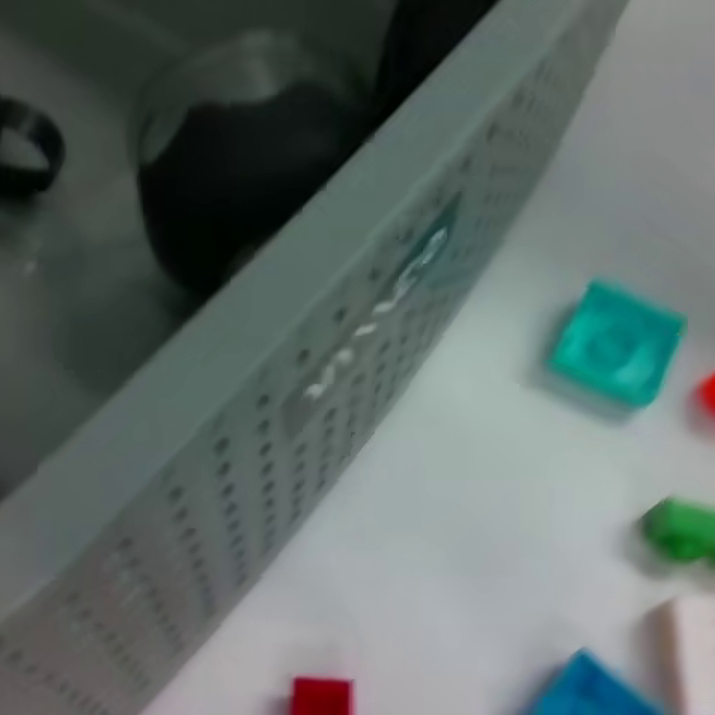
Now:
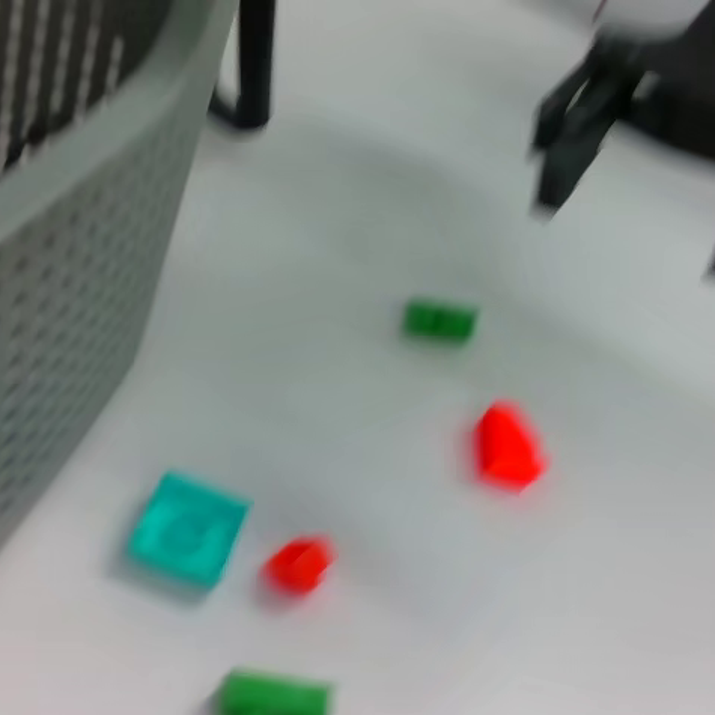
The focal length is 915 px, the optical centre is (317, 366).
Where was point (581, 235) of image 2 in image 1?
out of view
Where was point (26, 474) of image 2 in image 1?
[466, 282]
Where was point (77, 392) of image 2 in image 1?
[518, 194]
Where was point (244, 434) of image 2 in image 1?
[672, 238]
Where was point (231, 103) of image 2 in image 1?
out of view
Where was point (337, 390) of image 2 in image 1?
out of view
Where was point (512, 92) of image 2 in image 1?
out of view
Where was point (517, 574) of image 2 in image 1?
out of view
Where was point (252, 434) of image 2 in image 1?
[681, 238]
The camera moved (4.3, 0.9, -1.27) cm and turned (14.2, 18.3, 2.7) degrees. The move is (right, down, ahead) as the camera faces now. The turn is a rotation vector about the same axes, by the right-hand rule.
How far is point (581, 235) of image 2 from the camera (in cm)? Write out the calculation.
Match in image 1: out of view, so can't triangulate
Estimated depth ~ 52.6 cm
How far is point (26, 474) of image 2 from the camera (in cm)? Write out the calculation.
Match in image 1: (466, 282)
Lens distortion: small
Without the rotation = (466, 282) rotated by (-14.2, -18.3, -2.7) degrees = (171, 512)
Disparity in x = 171 - 26 = 145 px
Pixels from centre = 171 - 317 = -146 px
Depth = (focal length * move right - pixels from centre * move ahead) / disparity = (915 * 4.3 - (-146) * (-1.27)) / 145 = (3934.5 - 185.42) / 145 = 3749.08 / 145 = 25.9 cm
